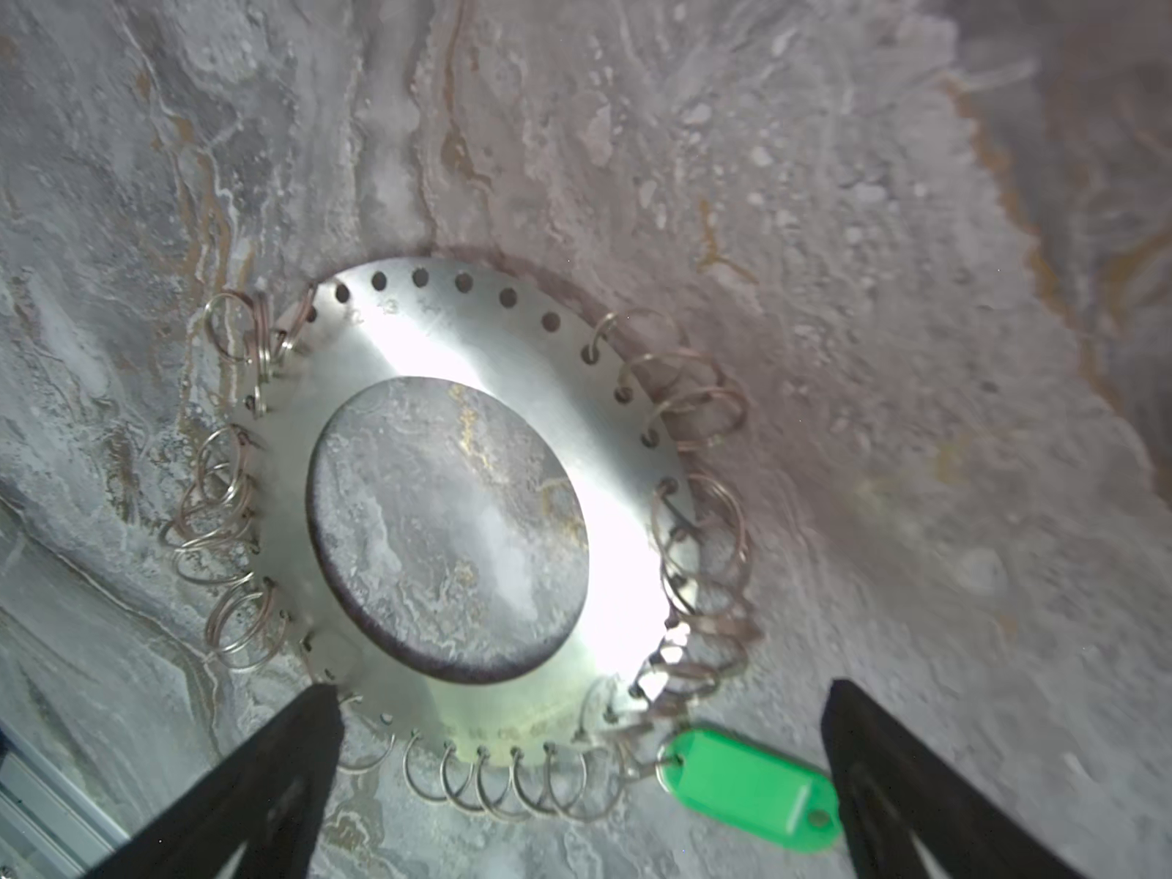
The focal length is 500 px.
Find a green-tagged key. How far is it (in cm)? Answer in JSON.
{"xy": [735, 782], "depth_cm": 13.5}
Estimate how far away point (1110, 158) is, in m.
0.090
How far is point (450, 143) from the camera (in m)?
0.116
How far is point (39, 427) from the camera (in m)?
0.167
